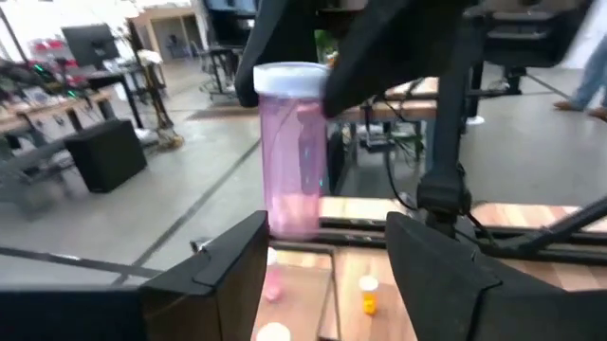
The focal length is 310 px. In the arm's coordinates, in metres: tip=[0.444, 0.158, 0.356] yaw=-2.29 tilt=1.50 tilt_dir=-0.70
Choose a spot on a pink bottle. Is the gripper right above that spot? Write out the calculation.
Pink bottle: pixel (289, 81)
Where the gripper would land: below the image
Error right in the image ~ -0.009 m
Error up in the image ~ 0.015 m
Image right, in the arm's axes = (cos(yaw), sin(yaw)) = (cos(-2.29), sin(-2.29)) = (-0.659, -0.752)
Image up, in the arm's axes = (-sin(yaw), cos(yaw)) = (0.752, -0.659)
Move = error right * image right + error up * image up = -0.009 * (-0.659, -0.752) + 0.015 * (0.752, -0.659) = (0.017, -0.003) m
Goal = tip + move = (0.444, 0.158) + (0.017, -0.003) = (0.461, 0.155) m
Length of the move = sqrt(0.017**2 + (-0.003)**2) = 0.017 m
Lined up (within 0.02 m)? 0.017 < 0.02, so yes
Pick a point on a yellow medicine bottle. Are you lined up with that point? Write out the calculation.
Yellow medicine bottle: pixel (367, 282)
Where the gripper would land: below the image
Error right in the image ~ 0.042 m
Error up in the image ~ 0.274 m
Image right, in the arm's axes = (cos(yaw), sin(yaw)) = (cos(-2.29), sin(-2.29)) = (-0.659, -0.752)
Image up, in the arm's axes = (-sin(yaw), cos(yaw)) = (0.752, -0.659)
Move = error right * image right + error up * image up = 0.042 * (-0.659, -0.752) + 0.274 * (0.752, -0.659) = (0.178, -0.212) m
Goal = tip + move = (0.444, 0.158) + (0.178, -0.212) = (0.622, -0.054) m
Length of the move = sqrt(0.178**2 + (-0.212)**2) = 0.277 m
Lined up (within 0.02 m)? 0.277 >= 0.02, so no
